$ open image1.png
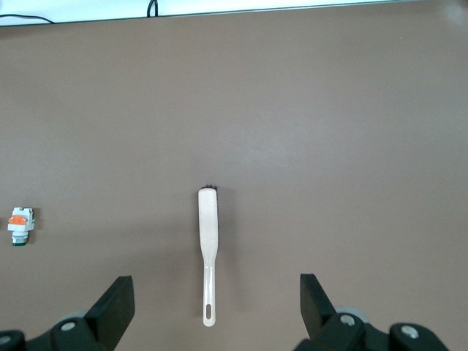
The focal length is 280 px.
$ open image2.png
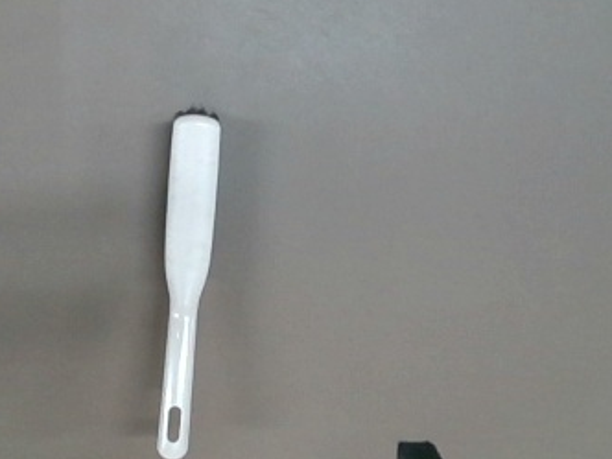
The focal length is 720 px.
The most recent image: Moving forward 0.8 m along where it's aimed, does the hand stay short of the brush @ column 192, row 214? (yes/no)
No.
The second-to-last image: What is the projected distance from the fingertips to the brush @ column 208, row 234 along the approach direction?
0.421 m.
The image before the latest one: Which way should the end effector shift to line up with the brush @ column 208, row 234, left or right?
Left.
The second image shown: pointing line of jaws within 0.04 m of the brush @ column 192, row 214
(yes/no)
Yes.
